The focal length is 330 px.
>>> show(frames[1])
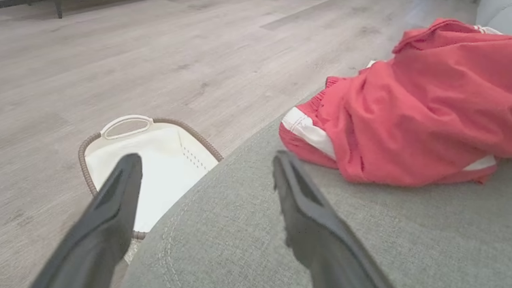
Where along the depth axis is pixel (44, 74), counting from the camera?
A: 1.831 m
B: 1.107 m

B

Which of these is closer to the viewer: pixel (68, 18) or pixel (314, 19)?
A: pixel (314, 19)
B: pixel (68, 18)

B

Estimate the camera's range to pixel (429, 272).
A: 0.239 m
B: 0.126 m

A

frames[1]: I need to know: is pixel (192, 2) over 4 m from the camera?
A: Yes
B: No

B

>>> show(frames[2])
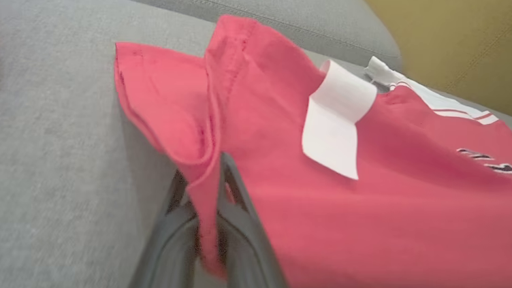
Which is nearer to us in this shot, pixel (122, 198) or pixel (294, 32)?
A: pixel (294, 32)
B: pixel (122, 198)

B

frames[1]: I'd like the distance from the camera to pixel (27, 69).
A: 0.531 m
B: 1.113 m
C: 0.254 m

B

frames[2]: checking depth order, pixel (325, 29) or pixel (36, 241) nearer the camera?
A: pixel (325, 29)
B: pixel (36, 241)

B

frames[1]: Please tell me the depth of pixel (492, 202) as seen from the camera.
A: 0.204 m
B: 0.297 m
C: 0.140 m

B

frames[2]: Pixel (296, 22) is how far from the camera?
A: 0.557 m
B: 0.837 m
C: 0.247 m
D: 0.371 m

A

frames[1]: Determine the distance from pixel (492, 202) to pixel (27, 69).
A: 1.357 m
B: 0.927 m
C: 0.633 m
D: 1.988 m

A

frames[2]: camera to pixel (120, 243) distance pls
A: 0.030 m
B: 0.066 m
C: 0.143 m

C

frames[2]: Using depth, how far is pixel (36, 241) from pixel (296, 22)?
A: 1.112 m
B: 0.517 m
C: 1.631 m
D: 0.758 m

B

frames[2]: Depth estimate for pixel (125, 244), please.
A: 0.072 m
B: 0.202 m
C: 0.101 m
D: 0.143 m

D

